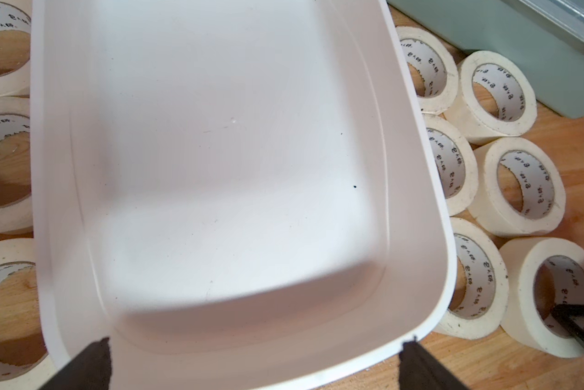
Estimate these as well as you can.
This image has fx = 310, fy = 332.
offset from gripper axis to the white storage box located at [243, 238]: left 0.6 centimeters; down 10.6 centimeters
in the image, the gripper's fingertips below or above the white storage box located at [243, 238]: below
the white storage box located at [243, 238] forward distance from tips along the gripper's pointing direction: 19.8 centimeters
